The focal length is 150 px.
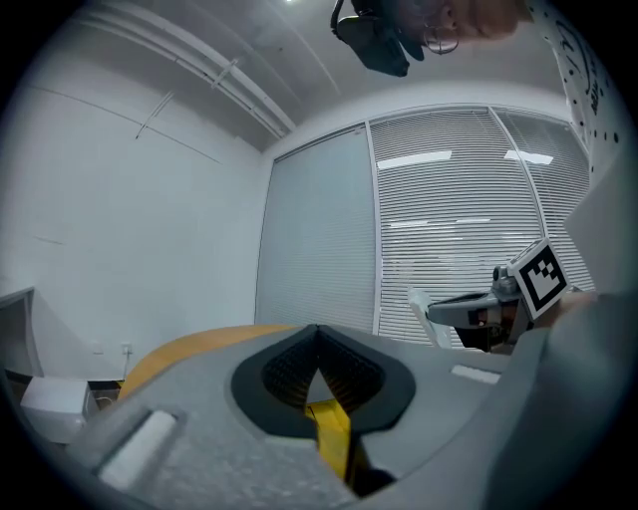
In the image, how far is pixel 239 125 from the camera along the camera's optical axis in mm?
1545

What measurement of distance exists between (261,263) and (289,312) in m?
0.59

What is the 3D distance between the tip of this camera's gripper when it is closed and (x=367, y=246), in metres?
0.91

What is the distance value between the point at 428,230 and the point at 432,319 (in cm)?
80.6

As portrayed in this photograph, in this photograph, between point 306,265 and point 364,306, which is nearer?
point 364,306

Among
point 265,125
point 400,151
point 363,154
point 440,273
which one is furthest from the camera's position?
point 265,125

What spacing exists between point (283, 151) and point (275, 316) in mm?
1838

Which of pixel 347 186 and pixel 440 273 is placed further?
pixel 347 186

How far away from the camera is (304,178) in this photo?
4.505 ft

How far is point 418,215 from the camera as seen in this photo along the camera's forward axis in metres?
0.82

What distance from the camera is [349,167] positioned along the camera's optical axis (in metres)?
1.13

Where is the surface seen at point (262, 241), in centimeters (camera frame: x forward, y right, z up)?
(153.8, -59.4, 13.8)

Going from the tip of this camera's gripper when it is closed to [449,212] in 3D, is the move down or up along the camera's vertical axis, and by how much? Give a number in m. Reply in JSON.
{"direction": "up", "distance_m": 0.304}

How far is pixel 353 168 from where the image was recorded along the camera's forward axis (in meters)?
1.11

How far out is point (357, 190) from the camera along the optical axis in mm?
1061

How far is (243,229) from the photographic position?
1532 millimetres

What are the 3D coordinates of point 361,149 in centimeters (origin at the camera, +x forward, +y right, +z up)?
(109.5, 35.9, 88.4)

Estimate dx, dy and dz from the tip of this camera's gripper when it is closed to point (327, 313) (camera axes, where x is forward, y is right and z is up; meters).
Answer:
(0.917, 0.054, -0.366)

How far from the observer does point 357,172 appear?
108.4 cm

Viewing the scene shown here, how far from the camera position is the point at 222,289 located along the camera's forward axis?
49.66 inches

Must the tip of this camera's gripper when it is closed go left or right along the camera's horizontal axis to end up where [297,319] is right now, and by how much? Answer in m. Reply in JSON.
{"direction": "left", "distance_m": 0.178}

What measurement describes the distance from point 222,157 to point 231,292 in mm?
1491

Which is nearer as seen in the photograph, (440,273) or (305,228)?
(440,273)

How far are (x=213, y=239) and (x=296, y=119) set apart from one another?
6.342 ft

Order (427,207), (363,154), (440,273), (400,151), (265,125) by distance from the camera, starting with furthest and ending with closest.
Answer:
(265,125), (363,154), (400,151), (427,207), (440,273)

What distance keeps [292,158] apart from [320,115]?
69.6cm

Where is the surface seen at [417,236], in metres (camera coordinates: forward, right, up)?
(0.807, 0.591, 0.108)
